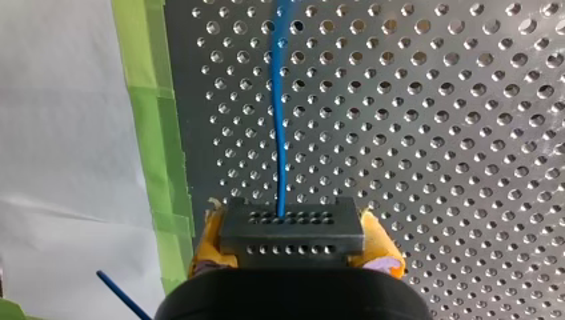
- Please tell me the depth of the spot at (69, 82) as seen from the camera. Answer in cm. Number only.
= 33.9
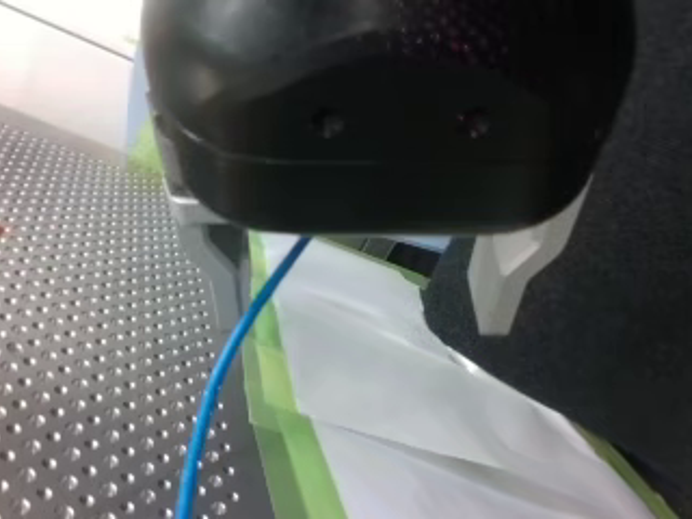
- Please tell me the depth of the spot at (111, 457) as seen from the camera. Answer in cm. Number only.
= 34.6
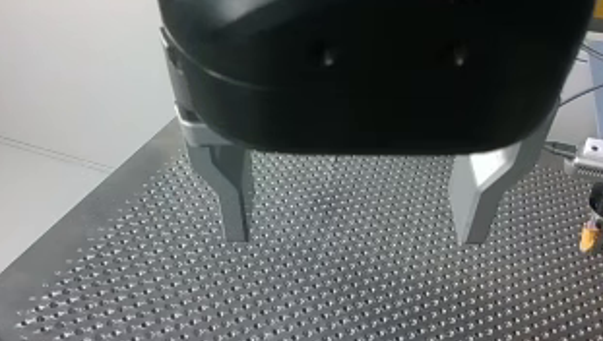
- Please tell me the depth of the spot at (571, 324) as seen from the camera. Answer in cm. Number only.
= 64.8
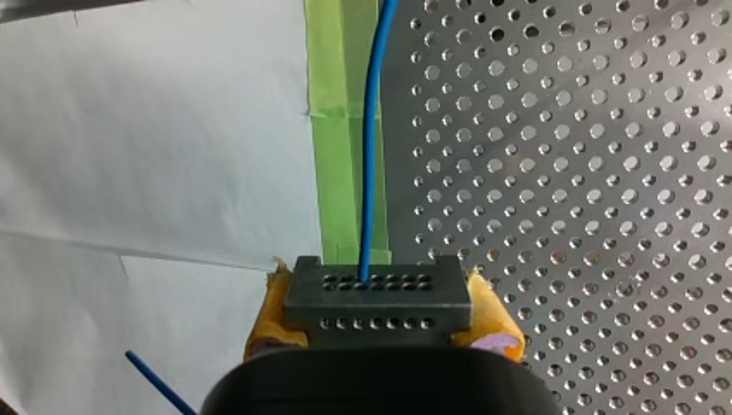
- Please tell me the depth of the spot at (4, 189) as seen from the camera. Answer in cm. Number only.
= 46.8
